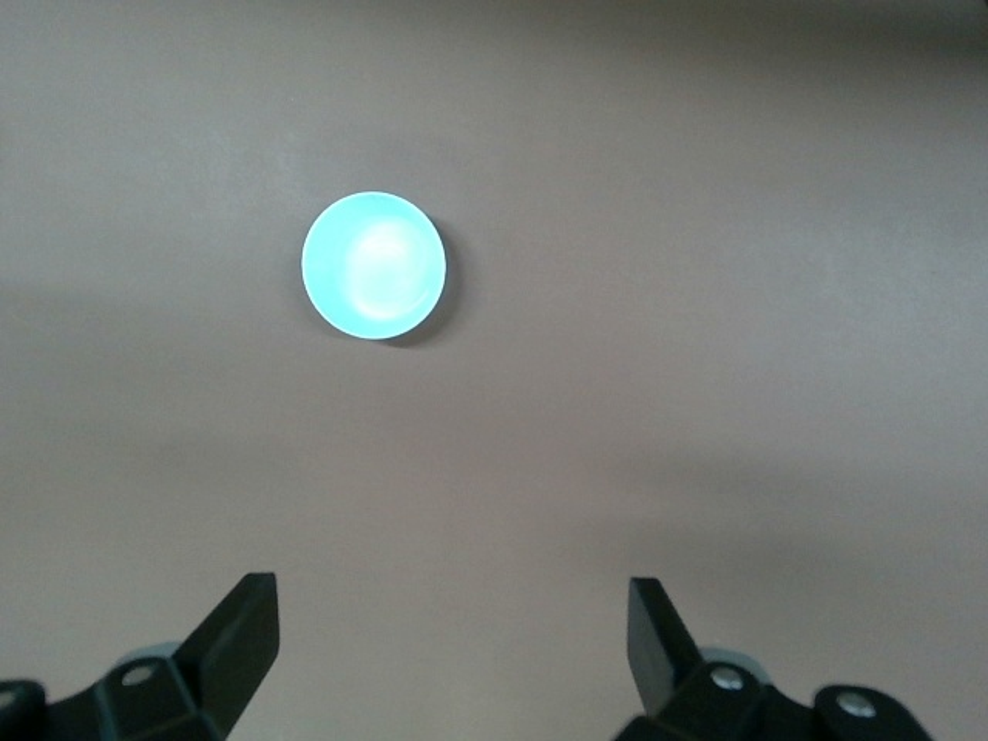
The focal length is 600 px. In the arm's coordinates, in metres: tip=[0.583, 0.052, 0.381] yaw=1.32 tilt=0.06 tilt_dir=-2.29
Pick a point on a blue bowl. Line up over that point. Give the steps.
Blue bowl: at (372, 263)
Spot straight below the gripper: (503, 400)
Gap right in the image ~ -0.114 m
Gap up in the image ~ 0.124 m
Image right, in the arm's axes = (cos(yaw), sin(yaw)) = (cos(1.32), sin(1.32)) = (0.248, 0.969)
Image up, in the arm's axes = (-sin(yaw), cos(yaw)) = (-0.969, 0.248)
Move = gap right * image right + gap up * image up = -0.114 * (0.248, 0.969) + 0.124 * (-0.969, 0.248) = (-0.148, -0.080) m
New position = tip + move = (0.583, 0.052) + (-0.148, -0.080) = (0.435, -0.028) m
Distance to move = sqrt((-0.148)**2 + (-0.080)**2) = 0.168 m
Lined up already (within 0.02 m)? 0.168 >= 0.02, so no
